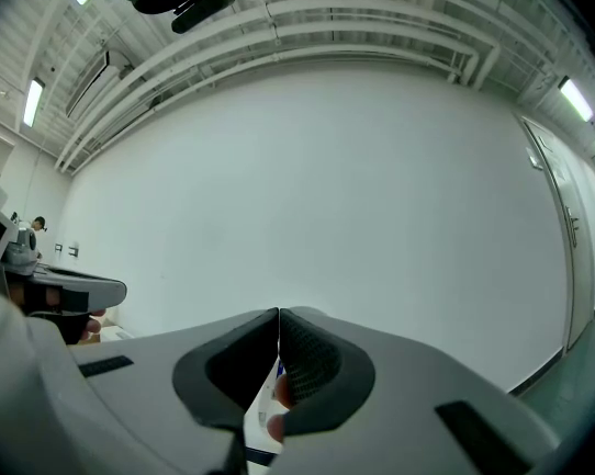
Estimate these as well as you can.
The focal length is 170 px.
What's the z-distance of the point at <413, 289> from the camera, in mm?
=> 548 millimetres
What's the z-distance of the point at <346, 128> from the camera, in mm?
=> 752 millimetres
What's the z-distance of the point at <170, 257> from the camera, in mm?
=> 707 millimetres
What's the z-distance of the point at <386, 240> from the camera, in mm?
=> 602 millimetres
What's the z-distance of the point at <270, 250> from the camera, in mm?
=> 649 millimetres
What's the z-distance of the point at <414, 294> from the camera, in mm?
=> 543 millimetres
